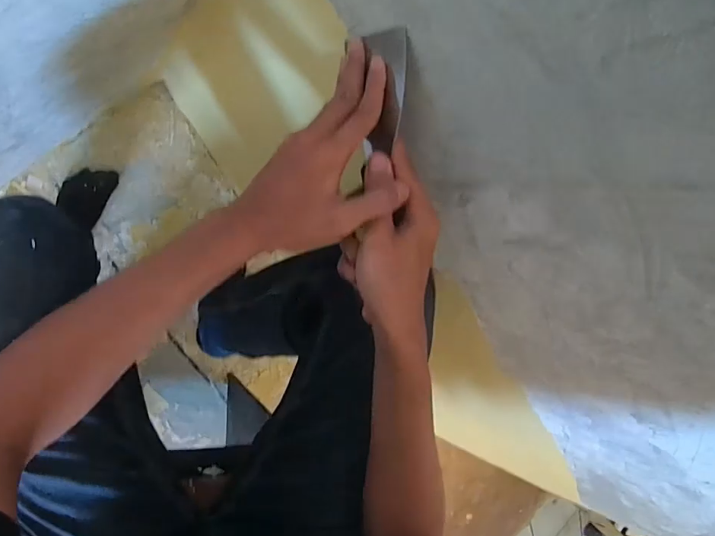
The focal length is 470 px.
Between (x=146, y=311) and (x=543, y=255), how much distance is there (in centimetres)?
29.5

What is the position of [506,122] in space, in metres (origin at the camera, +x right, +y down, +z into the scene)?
(0.105, -0.094, 0.296)

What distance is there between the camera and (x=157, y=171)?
2.606 ft

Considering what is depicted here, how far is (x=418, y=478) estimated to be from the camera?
36.5cm

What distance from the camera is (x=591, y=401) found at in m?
0.406

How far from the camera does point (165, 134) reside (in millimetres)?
796

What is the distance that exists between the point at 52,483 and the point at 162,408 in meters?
0.570

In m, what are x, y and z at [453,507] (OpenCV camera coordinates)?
(0.316, 0.703, 1.245)

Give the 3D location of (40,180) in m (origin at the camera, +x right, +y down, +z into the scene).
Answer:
(-0.550, -0.151, 0.677)

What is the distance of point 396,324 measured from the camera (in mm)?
339

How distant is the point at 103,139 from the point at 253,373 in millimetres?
548

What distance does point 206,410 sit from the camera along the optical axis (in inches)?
34.42

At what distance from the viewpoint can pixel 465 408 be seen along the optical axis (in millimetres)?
624

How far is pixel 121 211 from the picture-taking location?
2.505ft

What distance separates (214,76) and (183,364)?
0.540 m

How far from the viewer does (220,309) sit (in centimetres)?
73.5
